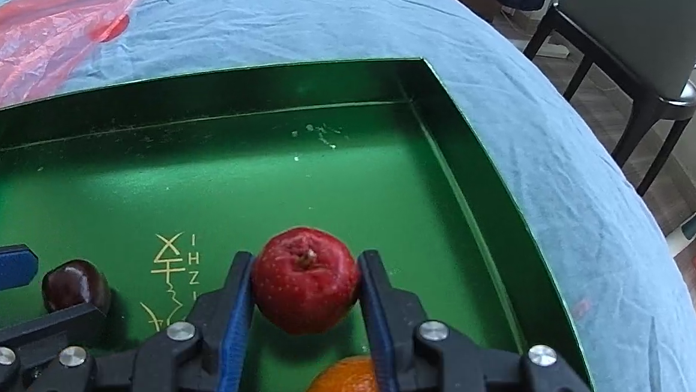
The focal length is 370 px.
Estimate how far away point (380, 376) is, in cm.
7.6
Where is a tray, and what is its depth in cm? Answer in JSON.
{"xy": [154, 178], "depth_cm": 17.7}
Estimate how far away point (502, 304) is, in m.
0.136
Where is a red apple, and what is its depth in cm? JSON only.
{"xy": [304, 276], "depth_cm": 9.8}
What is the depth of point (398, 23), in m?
0.305
